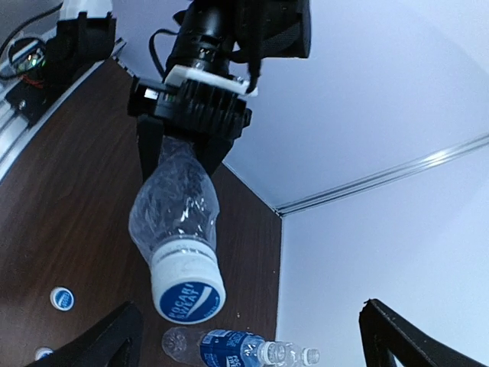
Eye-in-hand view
Operator: In end-effector terms, how much left/right and up/down until the tool tip points at the cap at pixel (189, 292)? I need it in centimeters.
Robot: 2.4 left / 1.2 up
Operator: Find the gripper-frame vertical offset from the pointing axis to the bottle at pixel (176, 208). I need it in centimeters.
Robot: 2.4 up
Operator: Relative to the TCP, is the bottle at pixel (176, 208) off to the right? (yes/no)
Robot: no
Operator: Robot, how far forward along the gripper's pointing direction is the bottle at pixel (176, 208) from your fingertips? I need it in centimeters. Leave out the unit.
Robot: 4.8
